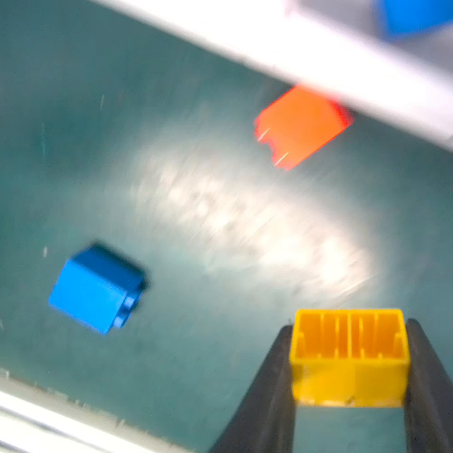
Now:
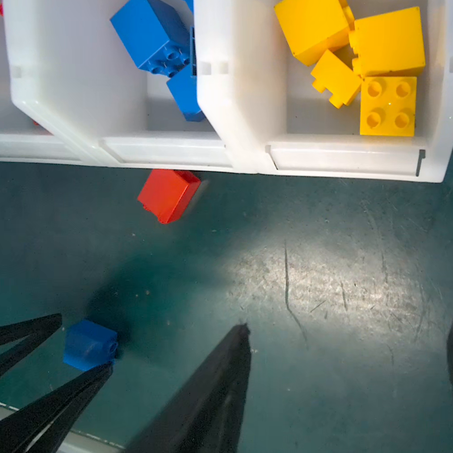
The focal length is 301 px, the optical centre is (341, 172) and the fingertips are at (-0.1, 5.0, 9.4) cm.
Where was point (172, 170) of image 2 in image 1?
[324, 99]
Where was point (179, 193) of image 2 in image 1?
[323, 133]
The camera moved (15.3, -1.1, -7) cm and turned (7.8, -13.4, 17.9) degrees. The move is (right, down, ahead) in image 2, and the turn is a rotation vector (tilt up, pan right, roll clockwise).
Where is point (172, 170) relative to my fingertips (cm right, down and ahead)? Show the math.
Same point in image 1: (324, 99)
Lens distortion: small
With the camera's turn undone = (324, 99) rotated by (-7.8, 13.4, -17.9) degrees = (378, 138)
Parallax in x = 378 − 172 = 206 px
Pixels from centre = 378 − 341 = 37 px
Depth = (focal length × move right − pixels from centre × move ahead) ÷ parallax = (301 × 15.3 − 37 × (-7)) ÷ 206 = (4605.3 − (-259)) ÷ 206 = 4864.3 ÷ 206 = 23.6 cm
Right of the camera = (x − centre x) × depth ÷ focal length = (172 − 341) × 23.6 ÷ 301 = -13.3 cm
Down from the camera = (y − centre y) × depth ÷ focal length = (170 − 172) × 23.6 ÷ 301 = -0.2 cm
Offset = (right, down, depth) − fingertips = (-13.3, -0.2, 23.6) − (-0.1, 5.0, 9.4) = (-13.2, -5.2, 14.2) cm
If I closed now, would that point be between the fingertips? no
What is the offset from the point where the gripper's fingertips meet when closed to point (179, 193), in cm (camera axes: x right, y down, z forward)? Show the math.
Same point in image 1: (323, 133)
Lens distortion: small
With the camera's turn undone = (323, 133) rotated by (-7.8, 13.4, -17.9) degrees = (388, 170)
Parallax in x = 388 − 179 = 209 px
Pixels from centre = 388 − 341 = 47 px
Depth = (focal length × move right − pixels from centre × move ahead) ÷ parallax = (301 × 15.3 − 47 × (-7)) ÷ 209 = (4605.3 − (-329)) ÷ 209 = 4934.3 ÷ 209 = 23.6 cm
Right of the camera = (x − centre x) × depth ÷ focal length = (179 − 341) × 23.6 ÷ 301 = -12.7 cm
Down from the camera = (y − centre y) × depth ÷ focal length = (193 − 172) × 23.6 ÷ 301 = 1.6 cm
Offset = (right, down, depth) − fingertips = (-12.7, 1.6, 23.6) − (-0.1, 5.0, 9.4) = (-12.6, -3.4, 14.2) cm
If I closed now, would that point be between the fingertips? no
